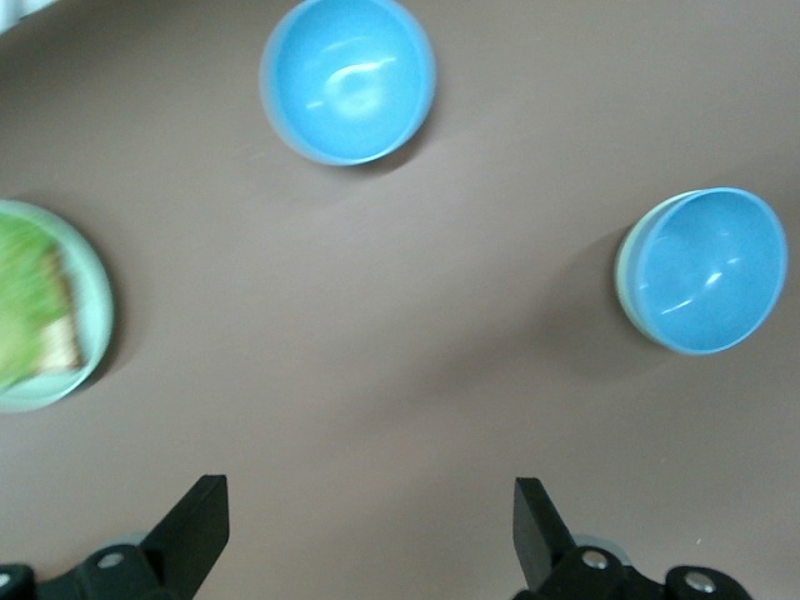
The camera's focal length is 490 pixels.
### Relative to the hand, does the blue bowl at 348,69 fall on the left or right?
left

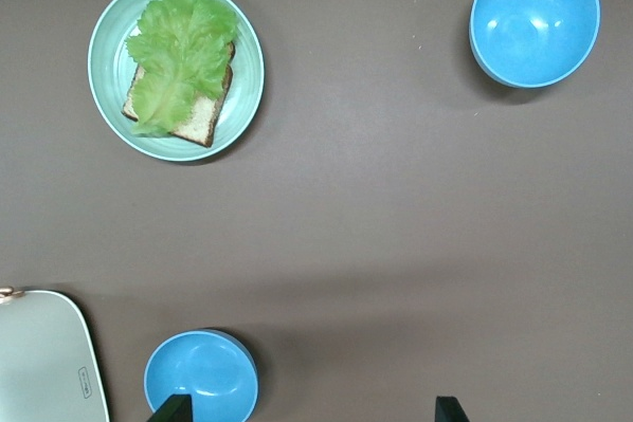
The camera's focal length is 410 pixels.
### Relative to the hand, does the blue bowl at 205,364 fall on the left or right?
left

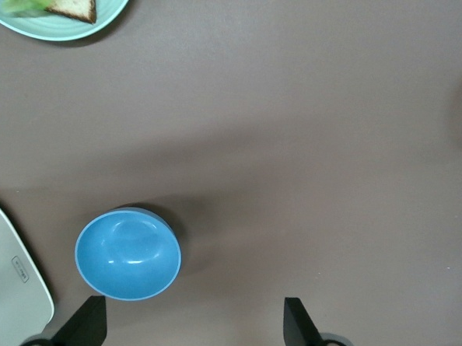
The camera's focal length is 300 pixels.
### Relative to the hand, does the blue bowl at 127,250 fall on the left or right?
left

